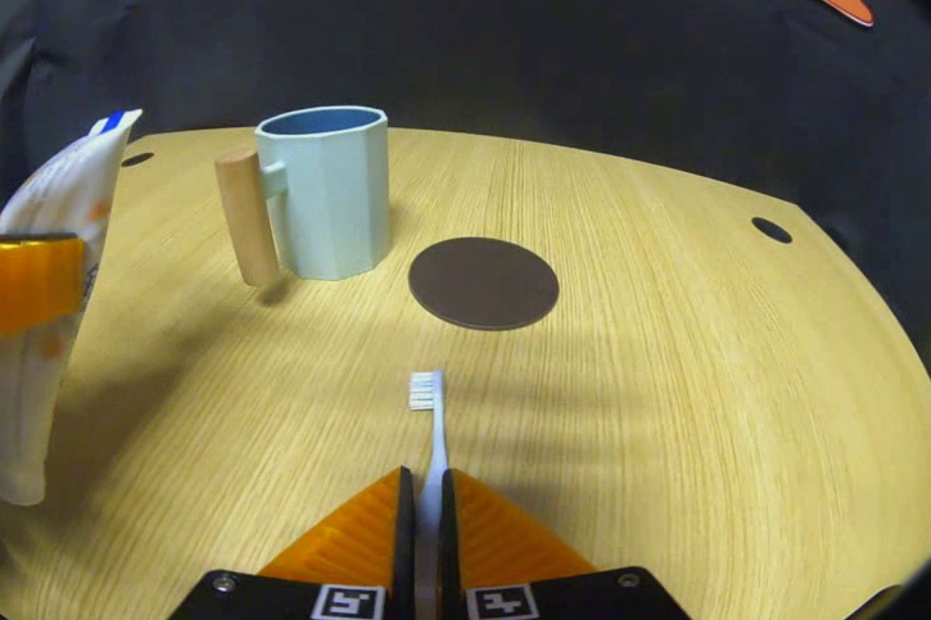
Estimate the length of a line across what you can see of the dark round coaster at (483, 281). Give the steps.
True size ≈ 8.7 cm
Edge pixels: (408, 283), (557, 283)
Size in the image = 557 − 408 = 149 px
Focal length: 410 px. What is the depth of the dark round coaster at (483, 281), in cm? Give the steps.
Depth = focal length × true size / size in the image = 410 × 8.7 / 149 = 23.9 cm
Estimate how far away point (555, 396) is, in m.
0.17
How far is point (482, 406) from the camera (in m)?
0.17
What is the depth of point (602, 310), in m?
0.22
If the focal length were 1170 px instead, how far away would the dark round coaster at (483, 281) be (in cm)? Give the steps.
Depth = focal length × true size / size in the image = 1170 × 8.7 / 149 = 68.3 cm
